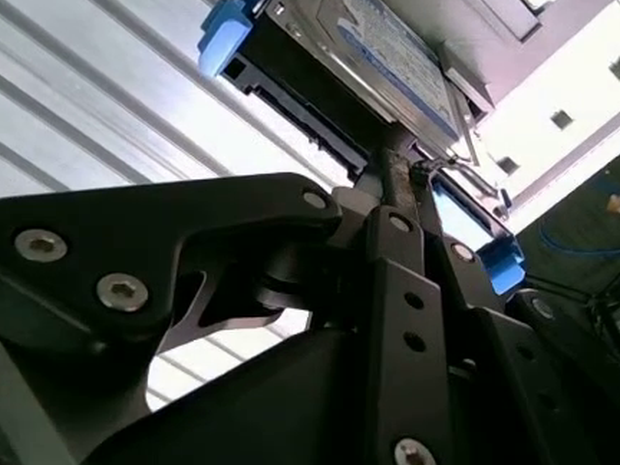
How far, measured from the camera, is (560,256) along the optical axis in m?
1.30

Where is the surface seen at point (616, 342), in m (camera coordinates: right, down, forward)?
(0.624, 0.224, 1.112)

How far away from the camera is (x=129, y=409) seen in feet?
0.25

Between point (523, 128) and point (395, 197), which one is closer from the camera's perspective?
point (395, 197)

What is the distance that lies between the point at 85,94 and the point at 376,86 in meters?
0.22

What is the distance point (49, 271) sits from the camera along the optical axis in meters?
0.07

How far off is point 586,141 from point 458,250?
0.791 feet

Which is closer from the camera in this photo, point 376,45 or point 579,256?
point 376,45

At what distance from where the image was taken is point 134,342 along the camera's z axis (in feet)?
0.24

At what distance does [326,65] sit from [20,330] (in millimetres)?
105

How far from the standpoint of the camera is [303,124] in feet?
0.53

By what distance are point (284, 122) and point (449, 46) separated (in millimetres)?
101

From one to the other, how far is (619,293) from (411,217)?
4.326ft

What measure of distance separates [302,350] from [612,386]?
0.06 metres

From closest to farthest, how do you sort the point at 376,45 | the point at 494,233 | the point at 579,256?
the point at 494,233
the point at 376,45
the point at 579,256

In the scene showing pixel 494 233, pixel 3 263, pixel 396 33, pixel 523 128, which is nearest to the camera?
pixel 3 263

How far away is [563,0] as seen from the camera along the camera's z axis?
10.56 inches

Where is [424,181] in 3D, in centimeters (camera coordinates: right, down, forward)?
(3.0, -1.3, 14.6)

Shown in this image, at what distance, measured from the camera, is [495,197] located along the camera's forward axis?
184mm

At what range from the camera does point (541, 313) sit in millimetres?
109

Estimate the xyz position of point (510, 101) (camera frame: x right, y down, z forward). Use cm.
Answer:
(11.2, -7.3, 30.8)

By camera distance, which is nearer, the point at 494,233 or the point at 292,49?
the point at 292,49

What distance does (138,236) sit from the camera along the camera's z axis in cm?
8.7
